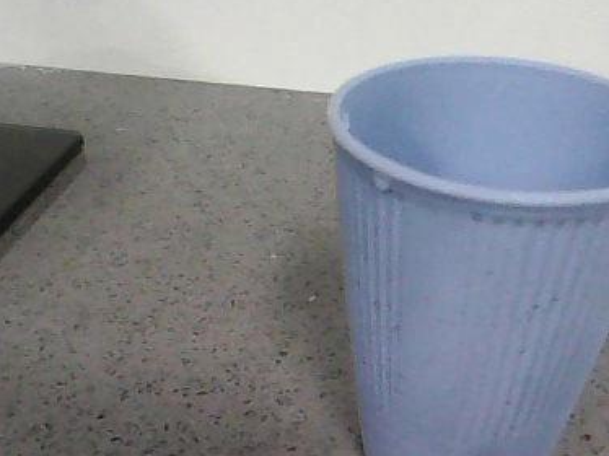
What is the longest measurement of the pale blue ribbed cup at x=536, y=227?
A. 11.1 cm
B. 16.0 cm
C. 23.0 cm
A
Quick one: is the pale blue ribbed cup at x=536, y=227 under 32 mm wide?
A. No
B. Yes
A
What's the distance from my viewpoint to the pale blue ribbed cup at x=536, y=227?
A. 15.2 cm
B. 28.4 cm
A
